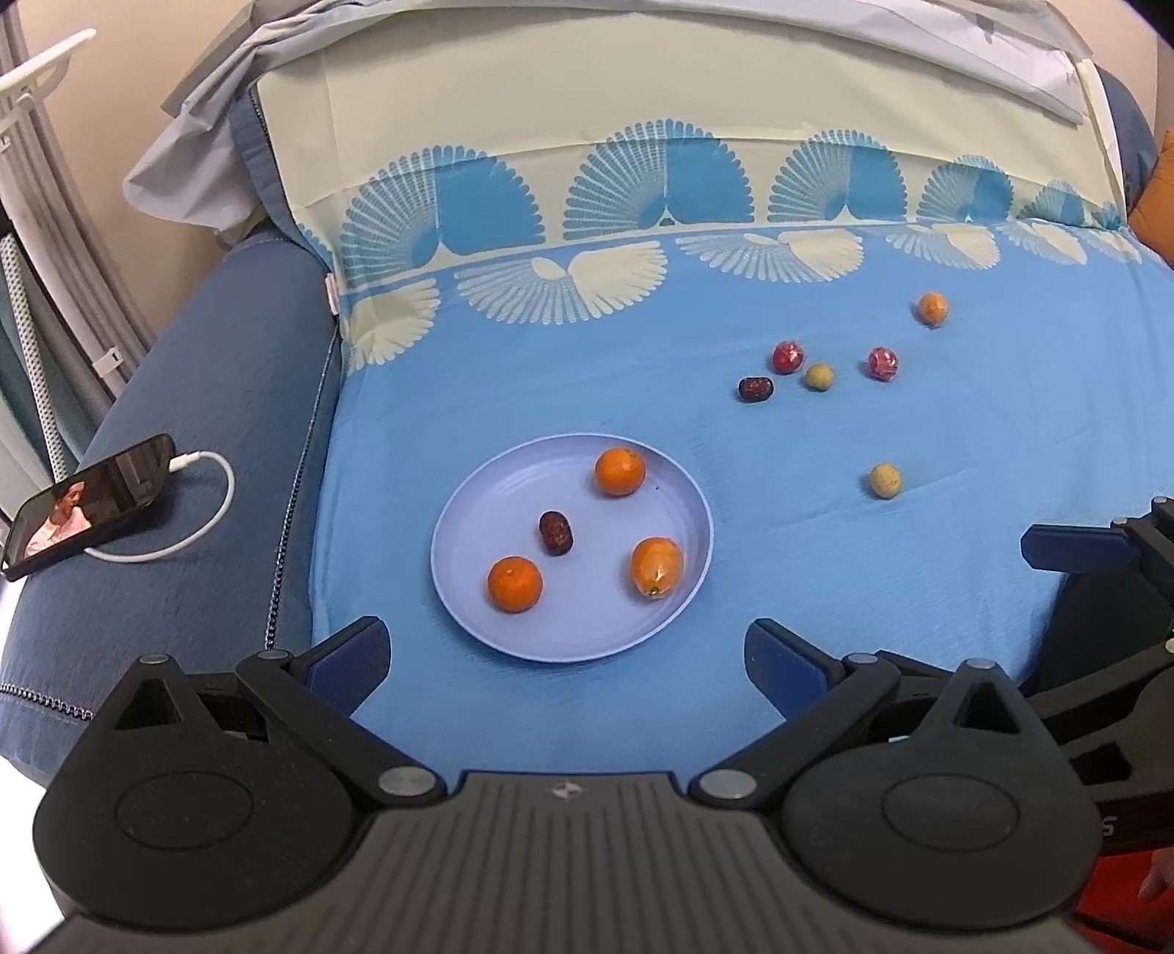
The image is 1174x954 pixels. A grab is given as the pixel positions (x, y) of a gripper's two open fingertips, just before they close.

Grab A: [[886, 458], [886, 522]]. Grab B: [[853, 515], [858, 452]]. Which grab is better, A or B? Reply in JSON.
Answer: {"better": "A", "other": "misses"}

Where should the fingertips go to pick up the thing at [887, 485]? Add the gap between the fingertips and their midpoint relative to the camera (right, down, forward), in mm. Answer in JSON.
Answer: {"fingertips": [[853, 496], [908, 475]], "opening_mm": 61, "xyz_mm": [248, -4, 386]}

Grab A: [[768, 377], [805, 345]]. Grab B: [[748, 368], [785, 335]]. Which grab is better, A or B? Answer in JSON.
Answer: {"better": "A", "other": "misses"}

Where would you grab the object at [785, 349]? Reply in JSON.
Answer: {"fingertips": [[762, 357], [814, 365]]}

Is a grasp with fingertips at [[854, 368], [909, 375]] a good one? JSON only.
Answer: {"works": true}

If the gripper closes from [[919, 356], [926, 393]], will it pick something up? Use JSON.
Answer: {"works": false, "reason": "misses"}

